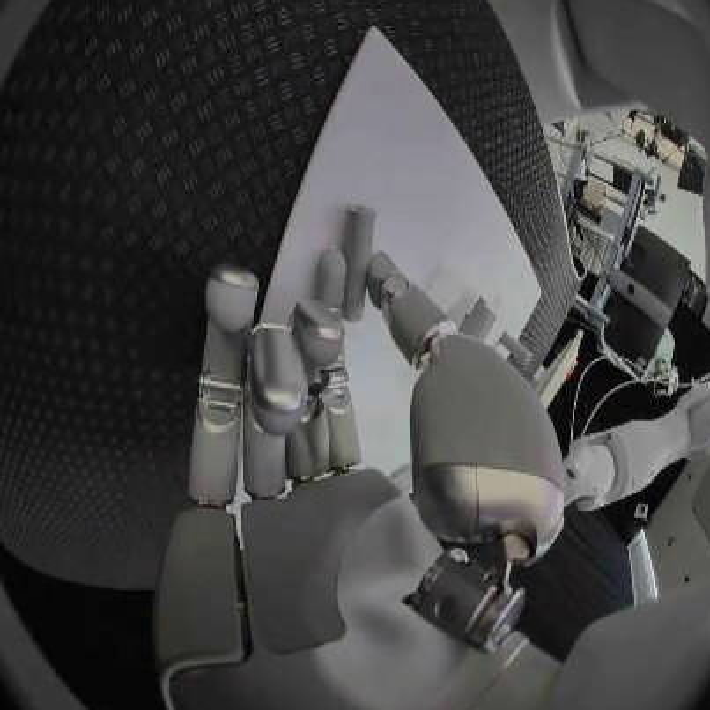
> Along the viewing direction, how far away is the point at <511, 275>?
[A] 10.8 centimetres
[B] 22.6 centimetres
B
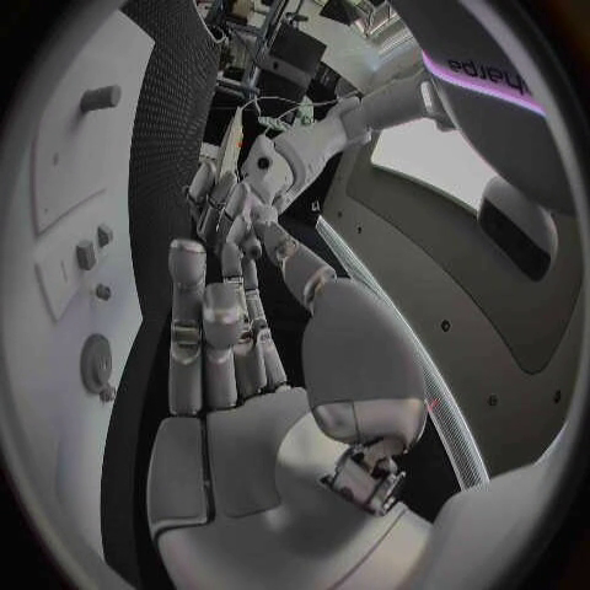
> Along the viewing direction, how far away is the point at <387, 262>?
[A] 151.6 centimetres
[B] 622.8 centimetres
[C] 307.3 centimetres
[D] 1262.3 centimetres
A
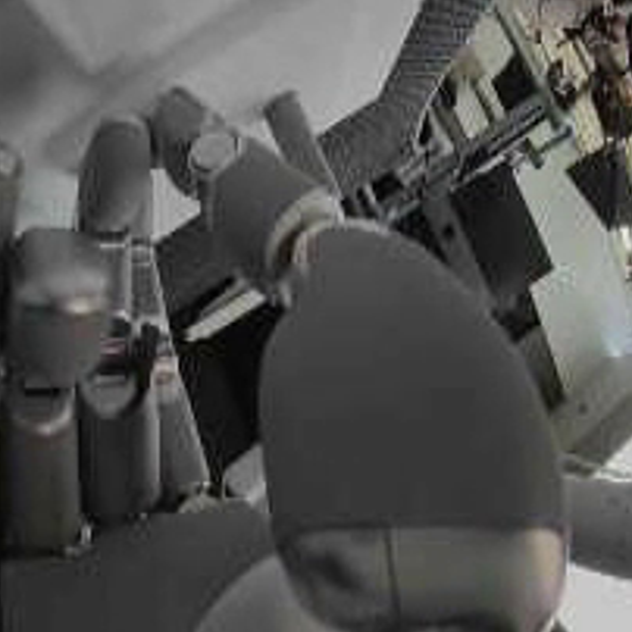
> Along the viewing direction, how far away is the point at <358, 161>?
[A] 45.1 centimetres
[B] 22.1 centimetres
A
